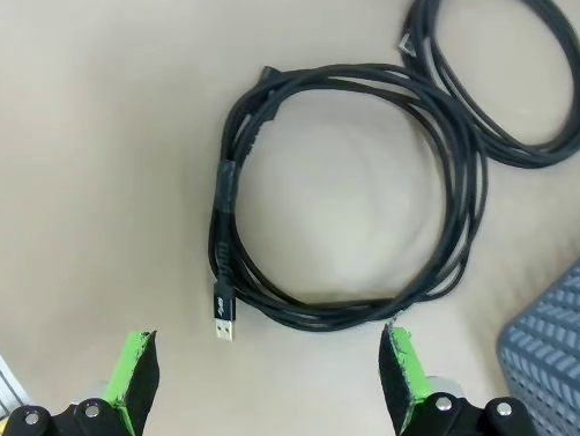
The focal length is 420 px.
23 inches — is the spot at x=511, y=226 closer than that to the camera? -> Yes
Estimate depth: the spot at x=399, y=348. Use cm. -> 11.8 centimetres
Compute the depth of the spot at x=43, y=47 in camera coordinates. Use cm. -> 23.9 centimetres
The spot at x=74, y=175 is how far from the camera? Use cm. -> 24.5 centimetres
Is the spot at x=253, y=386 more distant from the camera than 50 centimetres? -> No
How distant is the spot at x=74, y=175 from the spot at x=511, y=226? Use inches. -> 11.9 inches
